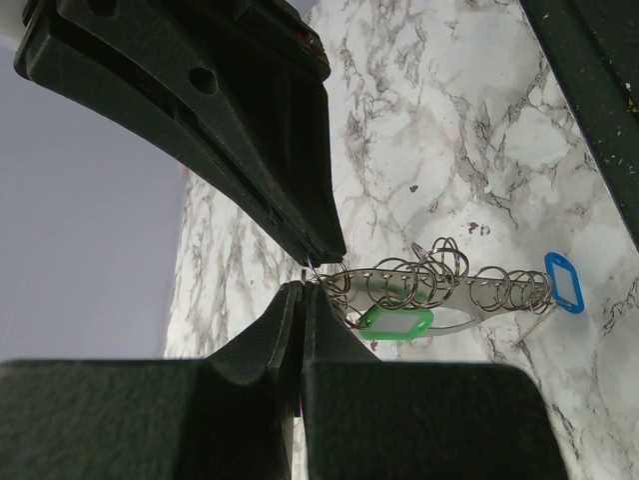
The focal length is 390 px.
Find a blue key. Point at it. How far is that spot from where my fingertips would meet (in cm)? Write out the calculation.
Where the fingertips would meet: pixel (305, 294), depth: about 14.9 cm
Blue key: pixel (563, 282), depth: about 25.0 cm
Forward = object depth - fingertip depth = 25.0 - 14.9 = 10.1 cm
Right of the fingertips: about 16.2 cm
Down from the fingertips: about 0.5 cm
Total distance = sqrt(forward^2 + right^2 + down^2) = sqrt(10.1^2 + 16.2^2 + 0.5^2) = 19.1 cm
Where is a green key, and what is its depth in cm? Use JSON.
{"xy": [396, 322], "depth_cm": 19.1}
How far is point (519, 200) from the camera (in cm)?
29.4
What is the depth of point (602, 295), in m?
0.237
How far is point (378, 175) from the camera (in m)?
0.417
